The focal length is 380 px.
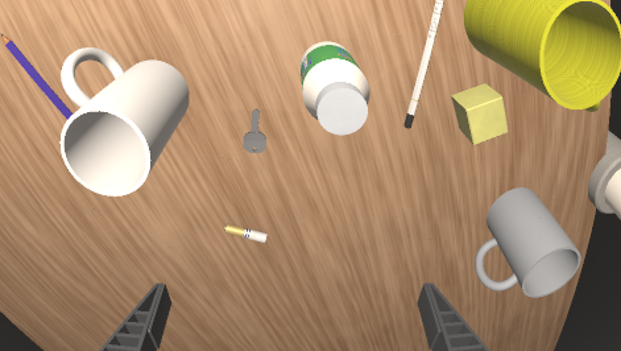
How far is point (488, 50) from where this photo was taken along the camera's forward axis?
10.45 inches

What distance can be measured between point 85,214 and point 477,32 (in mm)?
430

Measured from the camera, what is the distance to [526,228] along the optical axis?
0.332m

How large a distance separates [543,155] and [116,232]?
1.589ft

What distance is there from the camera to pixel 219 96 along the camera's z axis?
316 mm

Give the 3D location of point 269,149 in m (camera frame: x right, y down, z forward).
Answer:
(-0.037, -0.024, 0.345)

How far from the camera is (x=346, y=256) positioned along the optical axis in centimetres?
42.0

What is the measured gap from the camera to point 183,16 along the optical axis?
277 mm

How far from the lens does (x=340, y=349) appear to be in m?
0.522

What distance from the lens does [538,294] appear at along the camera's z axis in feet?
1.085

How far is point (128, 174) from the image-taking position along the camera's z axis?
253mm

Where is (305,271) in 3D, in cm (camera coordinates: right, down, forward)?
(-0.6, 11.1, 42.9)

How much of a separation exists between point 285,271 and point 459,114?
258mm
